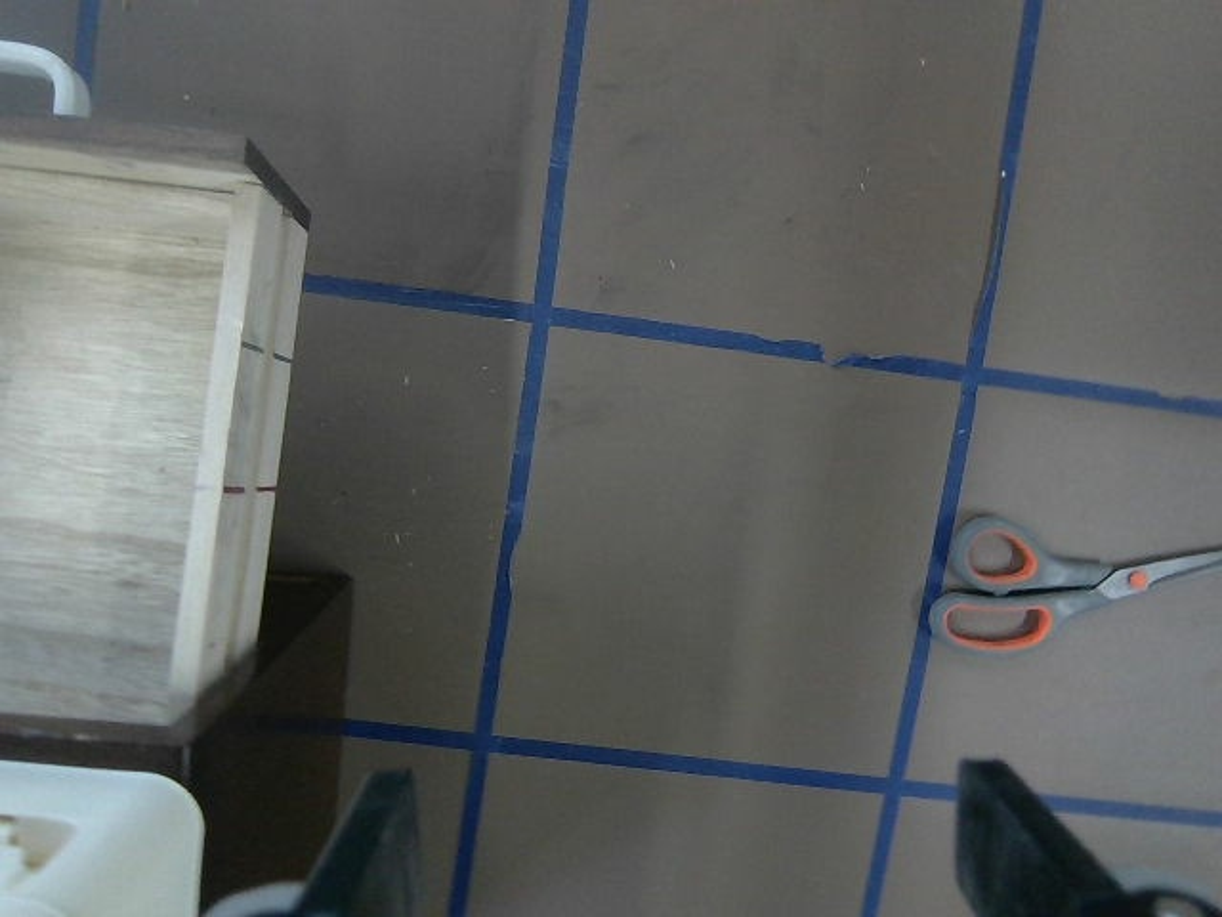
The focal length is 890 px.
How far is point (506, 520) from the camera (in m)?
0.479
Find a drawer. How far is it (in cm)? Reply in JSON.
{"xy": [117, 421], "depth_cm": 35.1}
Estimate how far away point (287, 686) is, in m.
0.370
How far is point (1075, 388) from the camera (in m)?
0.488
